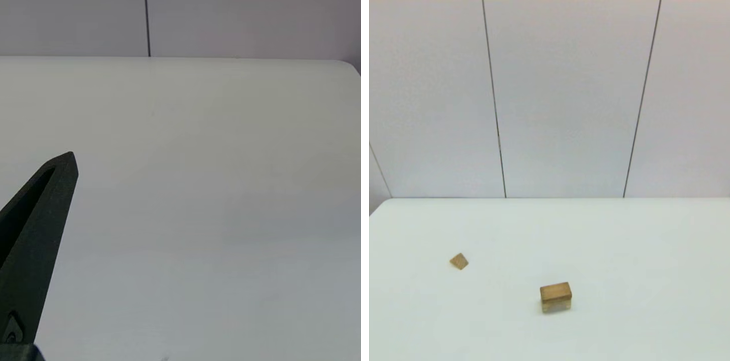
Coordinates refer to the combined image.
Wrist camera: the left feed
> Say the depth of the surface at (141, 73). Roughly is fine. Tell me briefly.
The depth is 66 centimetres.
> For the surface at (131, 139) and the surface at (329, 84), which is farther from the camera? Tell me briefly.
The surface at (329, 84) is deeper.
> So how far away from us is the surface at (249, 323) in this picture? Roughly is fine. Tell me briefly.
About 33 centimetres.
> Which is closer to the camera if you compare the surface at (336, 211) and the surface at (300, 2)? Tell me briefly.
The surface at (336, 211), I think.
